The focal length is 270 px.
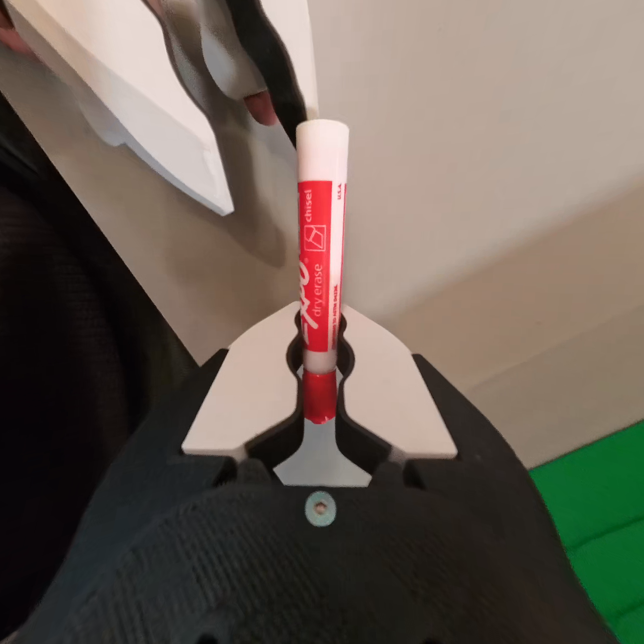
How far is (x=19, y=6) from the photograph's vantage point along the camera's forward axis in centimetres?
5.4

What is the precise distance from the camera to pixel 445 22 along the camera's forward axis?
0.140 meters

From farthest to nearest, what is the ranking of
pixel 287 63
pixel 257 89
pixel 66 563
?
1. pixel 257 89
2. pixel 287 63
3. pixel 66 563

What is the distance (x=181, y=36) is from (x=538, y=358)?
0.890 ft

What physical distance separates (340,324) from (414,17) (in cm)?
16.4

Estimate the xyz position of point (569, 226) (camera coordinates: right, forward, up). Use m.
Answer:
(0.143, 0.156, 0.055)

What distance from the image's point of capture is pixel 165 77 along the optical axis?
67 millimetres

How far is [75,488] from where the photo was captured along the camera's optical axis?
0.194m

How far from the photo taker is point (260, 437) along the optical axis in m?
0.067

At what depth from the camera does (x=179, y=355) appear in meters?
0.222

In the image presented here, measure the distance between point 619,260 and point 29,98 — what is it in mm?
343

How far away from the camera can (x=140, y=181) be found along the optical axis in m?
0.153

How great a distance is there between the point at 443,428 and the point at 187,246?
6.25 inches

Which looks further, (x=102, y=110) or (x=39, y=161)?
(x=39, y=161)

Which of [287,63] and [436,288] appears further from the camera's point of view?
[436,288]

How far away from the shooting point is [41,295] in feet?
0.562

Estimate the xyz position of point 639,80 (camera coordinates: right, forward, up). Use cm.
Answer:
(16.9, 14.4, 12.8)

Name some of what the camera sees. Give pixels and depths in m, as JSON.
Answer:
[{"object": "marker", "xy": [320, 226], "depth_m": 0.097}, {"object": "counter", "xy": [488, 139], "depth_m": 0.149}, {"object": "green bin", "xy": [592, 522], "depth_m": 0.134}]
